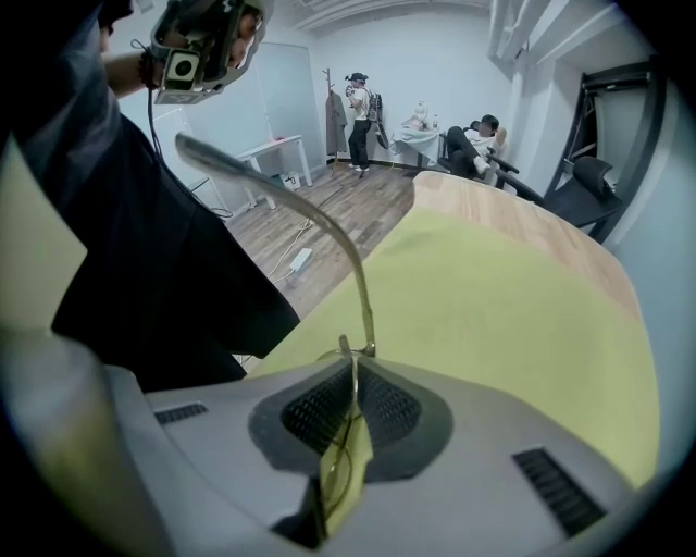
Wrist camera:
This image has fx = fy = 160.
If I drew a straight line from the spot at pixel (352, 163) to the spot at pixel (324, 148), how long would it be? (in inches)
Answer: 27.7 in
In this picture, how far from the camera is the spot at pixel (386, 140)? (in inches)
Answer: 84.6 in
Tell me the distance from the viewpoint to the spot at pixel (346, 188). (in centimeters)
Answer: 201.3 cm
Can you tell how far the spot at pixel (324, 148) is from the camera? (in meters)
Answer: 2.546 m
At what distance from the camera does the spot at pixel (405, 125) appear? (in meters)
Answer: 1.760 m
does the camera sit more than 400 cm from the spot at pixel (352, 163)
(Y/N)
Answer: N
